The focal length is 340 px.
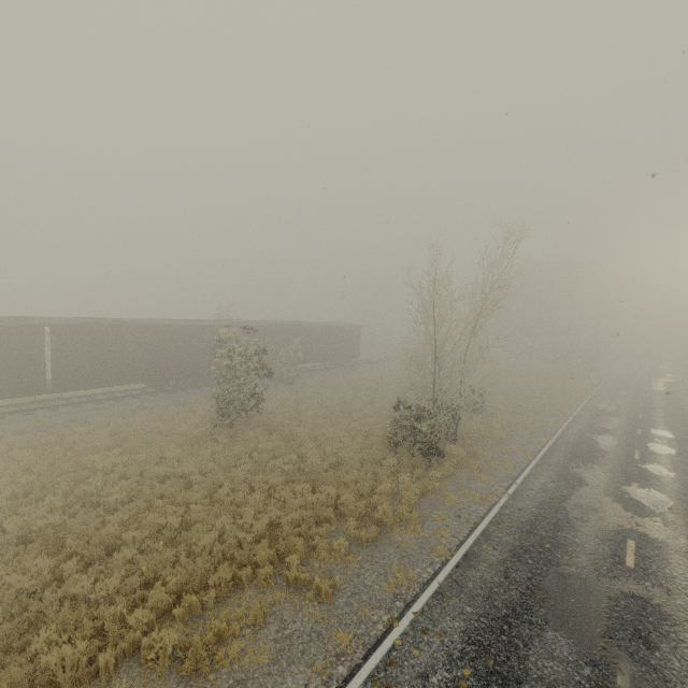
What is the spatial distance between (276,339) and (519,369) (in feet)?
114

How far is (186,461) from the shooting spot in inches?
570

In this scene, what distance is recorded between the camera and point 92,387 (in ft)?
63.7

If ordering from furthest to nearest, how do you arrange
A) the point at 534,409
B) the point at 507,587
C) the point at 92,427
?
the point at 534,409 → the point at 92,427 → the point at 507,587

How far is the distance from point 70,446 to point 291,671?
47.2ft

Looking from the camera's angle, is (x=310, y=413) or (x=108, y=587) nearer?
(x=108, y=587)

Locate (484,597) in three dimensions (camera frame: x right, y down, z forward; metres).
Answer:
(3.33, 6.00, 8.16)

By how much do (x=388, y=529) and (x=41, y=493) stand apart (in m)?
11.7

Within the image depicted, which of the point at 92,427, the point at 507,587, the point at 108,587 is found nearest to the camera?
the point at 108,587

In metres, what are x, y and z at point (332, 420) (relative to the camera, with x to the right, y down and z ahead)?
(-0.68, 4.63, 20.70)

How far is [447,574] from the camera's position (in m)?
8.89

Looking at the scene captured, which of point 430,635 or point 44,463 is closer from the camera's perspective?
point 430,635

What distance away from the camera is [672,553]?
1004cm

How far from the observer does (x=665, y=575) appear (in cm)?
911

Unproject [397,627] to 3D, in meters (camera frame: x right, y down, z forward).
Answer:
(1.13, 6.04, 7.33)

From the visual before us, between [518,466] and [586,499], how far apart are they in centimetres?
333

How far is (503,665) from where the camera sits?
6.53 meters

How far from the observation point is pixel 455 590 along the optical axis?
835 cm

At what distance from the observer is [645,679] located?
6.38 metres

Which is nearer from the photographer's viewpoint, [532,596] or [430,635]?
[430,635]

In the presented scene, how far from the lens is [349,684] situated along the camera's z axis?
20.2 ft

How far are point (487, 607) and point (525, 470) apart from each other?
8939 mm
